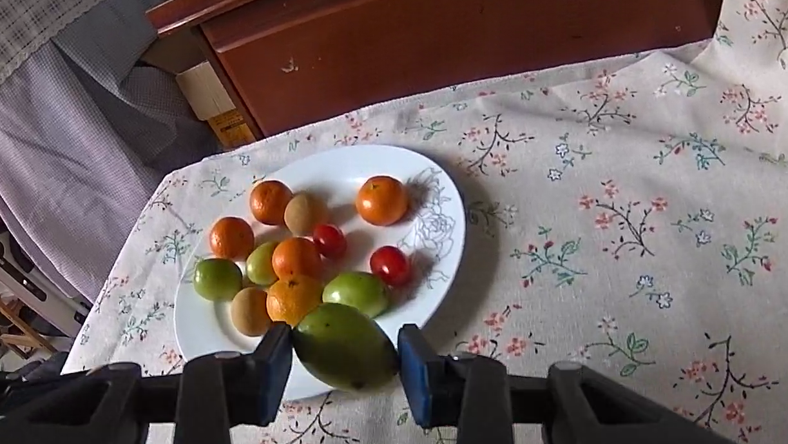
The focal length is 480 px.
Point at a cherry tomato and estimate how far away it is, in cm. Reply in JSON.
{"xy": [389, 263], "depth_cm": 26.2}
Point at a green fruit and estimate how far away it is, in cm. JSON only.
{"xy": [339, 344], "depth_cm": 13.7}
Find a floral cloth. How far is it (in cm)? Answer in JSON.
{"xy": [665, 213], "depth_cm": 22.9}
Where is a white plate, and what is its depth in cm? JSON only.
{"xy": [432, 231], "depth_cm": 28.3}
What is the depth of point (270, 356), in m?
0.11
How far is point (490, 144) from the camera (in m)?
0.32
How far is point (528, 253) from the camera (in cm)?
25.6
